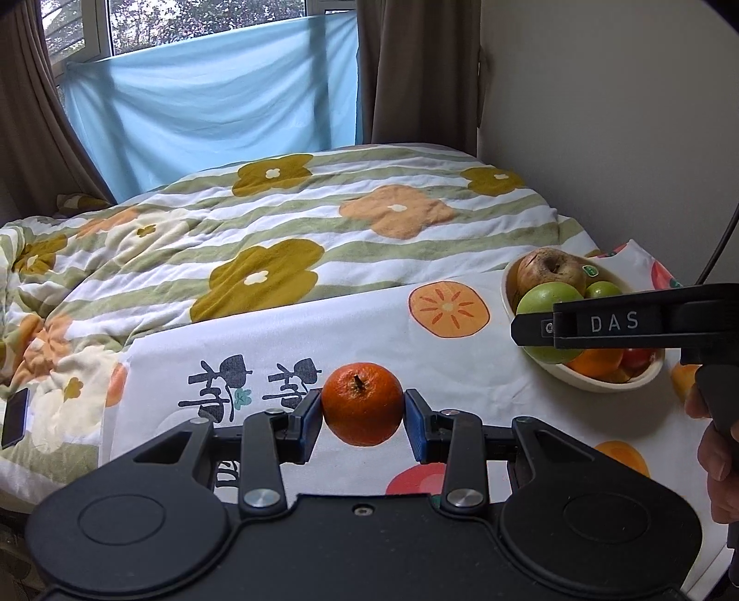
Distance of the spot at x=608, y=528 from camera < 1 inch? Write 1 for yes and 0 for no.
0

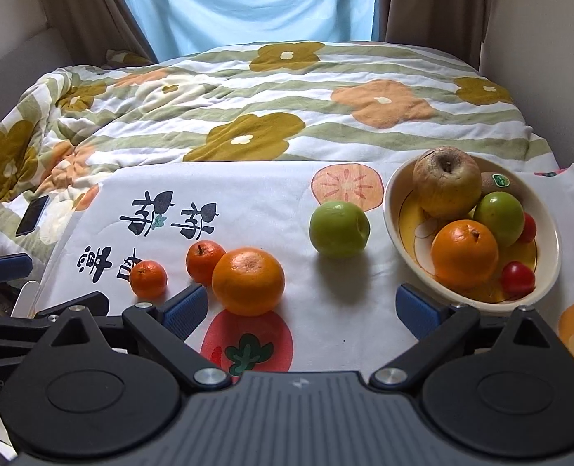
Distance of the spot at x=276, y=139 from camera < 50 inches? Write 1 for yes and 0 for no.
1

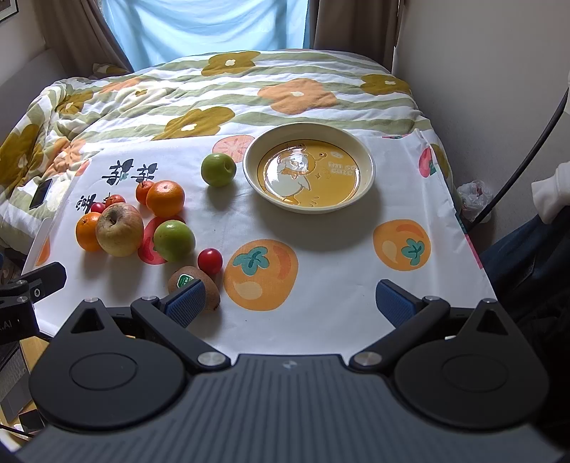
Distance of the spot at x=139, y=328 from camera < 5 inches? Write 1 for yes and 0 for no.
1

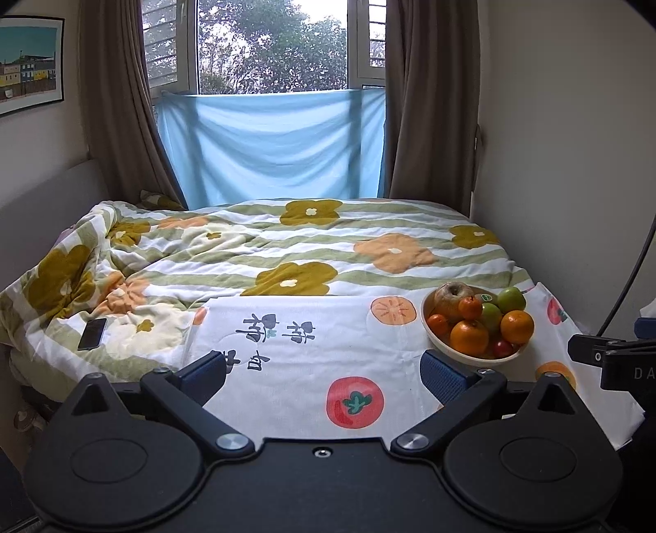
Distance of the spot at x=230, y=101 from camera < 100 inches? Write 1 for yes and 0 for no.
1

